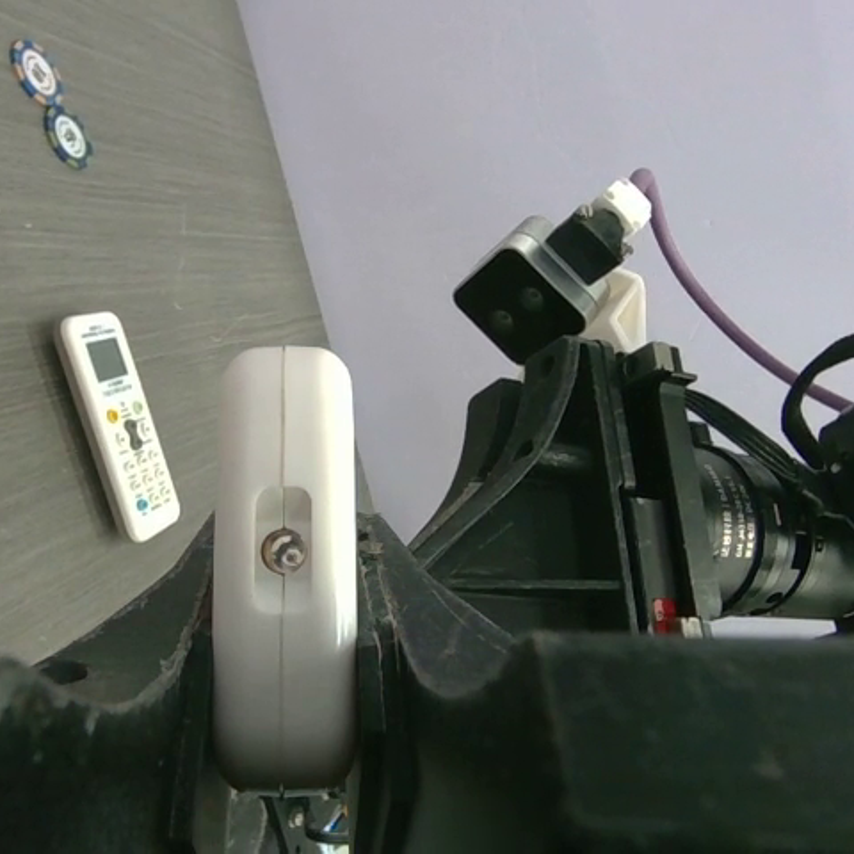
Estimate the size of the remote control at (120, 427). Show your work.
True span ≈ 13.0 cm
Opposite edges: (82, 316), (156, 533)
Apparent span = √((156 - 82)² + (533 - 316)²) = 229 px
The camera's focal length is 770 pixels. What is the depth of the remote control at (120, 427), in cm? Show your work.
Depth = focal length · true span / apparent span = 770 · 13.0 / 229 = 43.7 cm
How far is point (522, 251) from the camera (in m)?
0.259
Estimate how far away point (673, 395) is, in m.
0.226
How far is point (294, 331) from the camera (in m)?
0.745
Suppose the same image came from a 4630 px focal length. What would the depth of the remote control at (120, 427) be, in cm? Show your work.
Depth = focal length · true span / apparent span = 4630 · 13.0 / 229 = 262.8 cm
